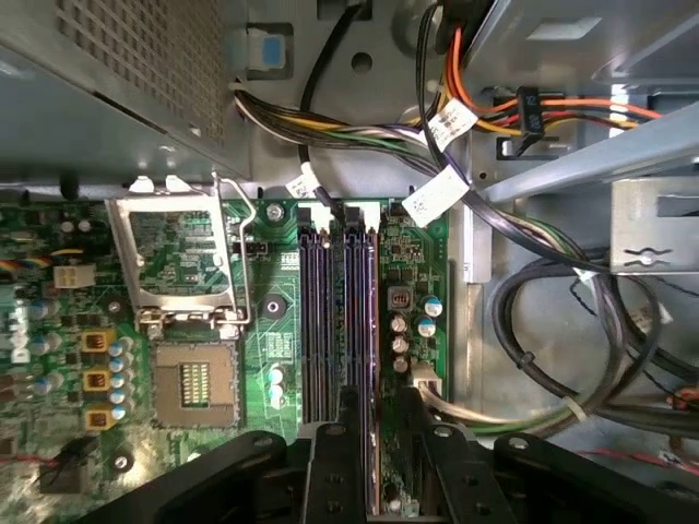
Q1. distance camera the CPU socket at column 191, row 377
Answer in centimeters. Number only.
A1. 20.2

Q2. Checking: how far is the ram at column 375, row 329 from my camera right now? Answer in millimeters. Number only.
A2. 185

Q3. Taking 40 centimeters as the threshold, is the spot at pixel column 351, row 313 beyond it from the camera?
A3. no

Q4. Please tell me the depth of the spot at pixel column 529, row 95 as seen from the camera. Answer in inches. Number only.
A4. 6.8

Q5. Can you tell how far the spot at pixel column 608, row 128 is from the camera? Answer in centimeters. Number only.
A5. 19.7

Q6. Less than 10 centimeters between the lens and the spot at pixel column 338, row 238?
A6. no

